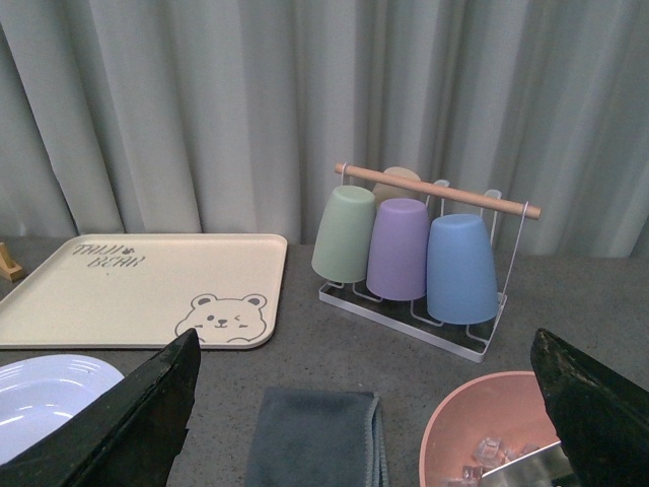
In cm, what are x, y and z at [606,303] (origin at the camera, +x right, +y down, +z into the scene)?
(40.1, 7.9, 56.8)

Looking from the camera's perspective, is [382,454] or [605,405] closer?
[605,405]

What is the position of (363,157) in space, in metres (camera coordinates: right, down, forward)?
(0.063, -0.147, 0.656)

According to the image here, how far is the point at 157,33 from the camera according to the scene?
0.553m

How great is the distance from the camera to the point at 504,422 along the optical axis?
339mm

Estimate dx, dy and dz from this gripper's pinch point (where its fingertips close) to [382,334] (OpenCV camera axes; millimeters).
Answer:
(65, 86, 411)

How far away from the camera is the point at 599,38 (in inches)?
21.10

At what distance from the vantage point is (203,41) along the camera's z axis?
0.558m

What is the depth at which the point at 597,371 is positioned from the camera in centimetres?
8.1

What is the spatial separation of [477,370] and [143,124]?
1.877 feet

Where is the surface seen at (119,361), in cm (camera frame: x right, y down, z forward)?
(-24.5, 13.5, 47.6)

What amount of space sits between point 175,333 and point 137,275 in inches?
6.39

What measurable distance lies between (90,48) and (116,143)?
138mm

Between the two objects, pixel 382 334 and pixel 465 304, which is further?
pixel 382 334

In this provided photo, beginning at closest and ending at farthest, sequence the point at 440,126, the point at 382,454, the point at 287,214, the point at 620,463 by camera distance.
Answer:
the point at 620,463, the point at 382,454, the point at 440,126, the point at 287,214

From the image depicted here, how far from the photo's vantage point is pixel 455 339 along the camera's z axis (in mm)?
492

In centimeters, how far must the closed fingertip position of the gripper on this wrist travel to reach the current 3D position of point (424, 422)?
34.8

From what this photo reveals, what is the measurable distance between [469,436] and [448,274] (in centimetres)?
16.4

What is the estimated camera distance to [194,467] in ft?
1.193

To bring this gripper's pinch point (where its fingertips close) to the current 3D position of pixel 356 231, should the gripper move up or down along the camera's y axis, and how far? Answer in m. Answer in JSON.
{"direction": "up", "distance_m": 0.042}

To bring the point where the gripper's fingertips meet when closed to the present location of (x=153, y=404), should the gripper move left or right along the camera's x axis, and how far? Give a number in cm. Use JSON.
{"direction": "left", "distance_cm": 4.1}

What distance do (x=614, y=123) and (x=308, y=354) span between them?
571 mm

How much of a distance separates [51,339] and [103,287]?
0.109 metres

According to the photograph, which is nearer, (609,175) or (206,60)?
(206,60)

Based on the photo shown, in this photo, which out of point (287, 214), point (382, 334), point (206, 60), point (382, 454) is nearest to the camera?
point (382, 454)

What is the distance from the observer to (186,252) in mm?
677

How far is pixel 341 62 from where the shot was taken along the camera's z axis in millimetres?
573
